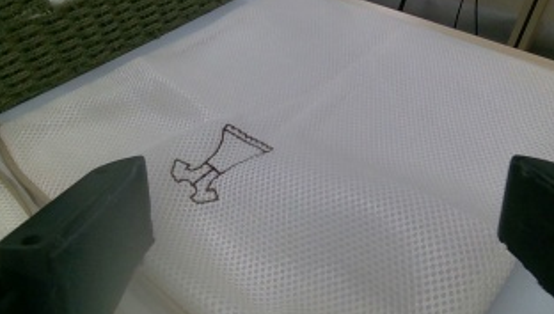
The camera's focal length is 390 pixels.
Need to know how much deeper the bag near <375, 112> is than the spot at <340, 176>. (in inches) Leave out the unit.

2.2

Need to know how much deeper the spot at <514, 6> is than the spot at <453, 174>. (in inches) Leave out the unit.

41.2

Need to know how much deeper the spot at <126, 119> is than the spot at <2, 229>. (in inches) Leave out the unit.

2.6

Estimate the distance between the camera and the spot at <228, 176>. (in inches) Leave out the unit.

11.2

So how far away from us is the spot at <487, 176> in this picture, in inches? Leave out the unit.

10.7

